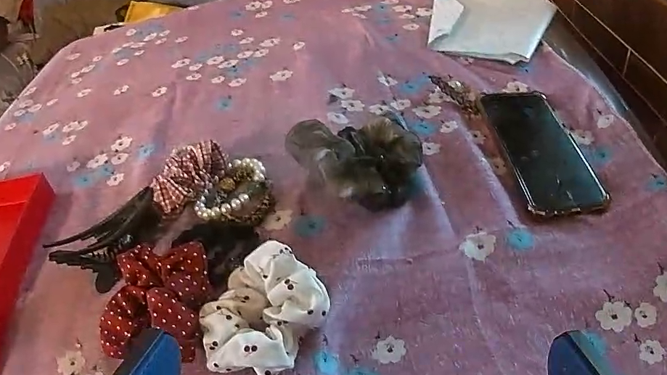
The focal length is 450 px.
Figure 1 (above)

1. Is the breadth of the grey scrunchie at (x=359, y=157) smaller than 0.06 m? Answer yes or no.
No
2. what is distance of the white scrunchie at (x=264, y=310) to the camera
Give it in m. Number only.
0.265
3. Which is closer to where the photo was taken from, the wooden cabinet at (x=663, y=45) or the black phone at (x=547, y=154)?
black phone
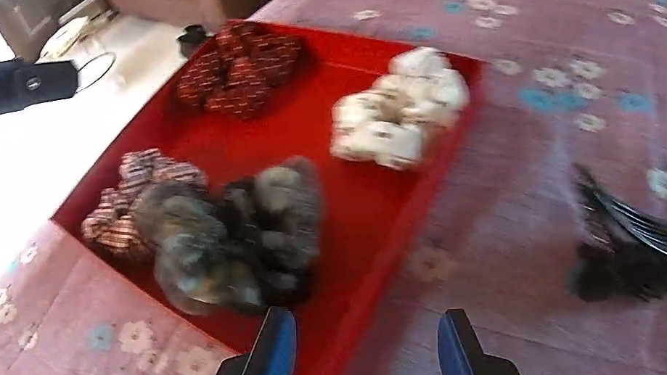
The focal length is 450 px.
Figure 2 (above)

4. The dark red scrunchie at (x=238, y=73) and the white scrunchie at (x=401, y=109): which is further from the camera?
dark red scrunchie
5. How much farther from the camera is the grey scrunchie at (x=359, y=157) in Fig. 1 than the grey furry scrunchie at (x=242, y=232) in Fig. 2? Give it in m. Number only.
0.100
